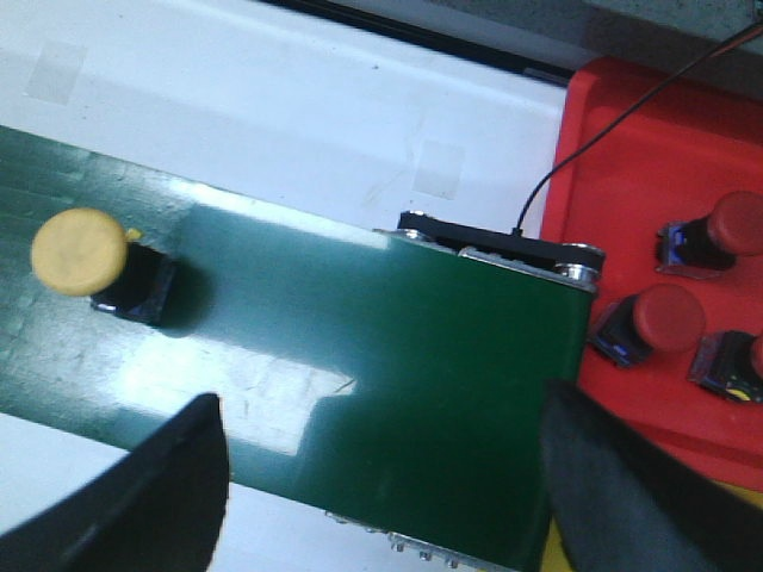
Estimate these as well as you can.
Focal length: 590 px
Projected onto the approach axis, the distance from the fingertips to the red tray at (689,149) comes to 0.325 m.
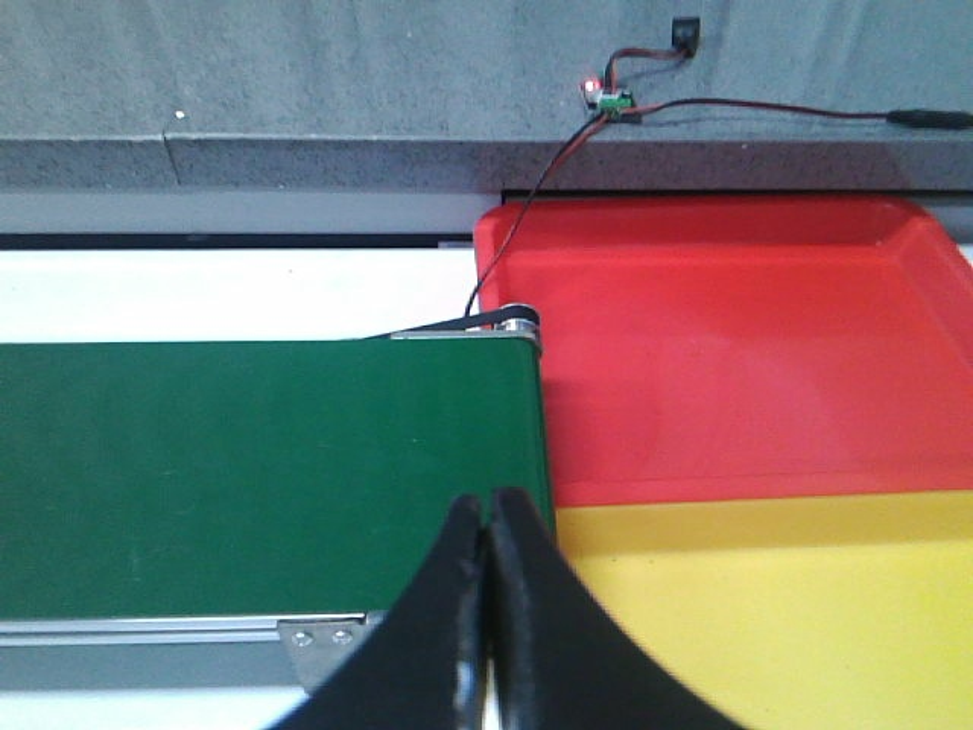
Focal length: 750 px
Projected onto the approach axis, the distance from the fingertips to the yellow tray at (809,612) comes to 0.195 m.
